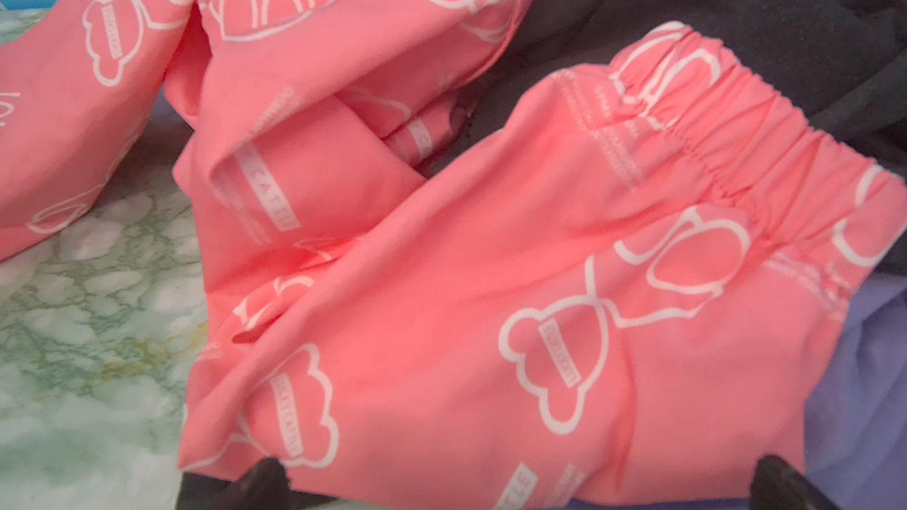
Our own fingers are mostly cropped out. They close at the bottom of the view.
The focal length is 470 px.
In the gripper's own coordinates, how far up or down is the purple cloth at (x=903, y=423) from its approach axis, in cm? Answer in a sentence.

For the arm to point straight at the purple cloth at (x=903, y=423), its up/down shift in gripper coordinates is 2.2 cm down.

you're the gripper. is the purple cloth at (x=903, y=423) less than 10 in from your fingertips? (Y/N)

Y

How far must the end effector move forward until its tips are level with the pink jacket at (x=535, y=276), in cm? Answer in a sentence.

Along the tool axis, the pink jacket at (x=535, y=276) sits beyond the tool tip by 3.8 cm.

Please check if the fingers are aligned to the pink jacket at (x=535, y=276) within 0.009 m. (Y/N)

N

